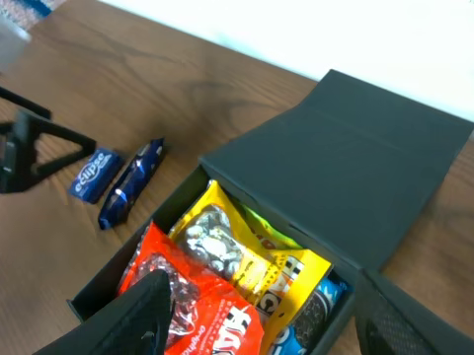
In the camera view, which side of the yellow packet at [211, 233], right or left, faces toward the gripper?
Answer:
Right.
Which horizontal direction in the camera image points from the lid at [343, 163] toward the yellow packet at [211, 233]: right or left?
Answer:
Left.
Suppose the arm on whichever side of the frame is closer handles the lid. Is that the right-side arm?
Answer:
Yes.
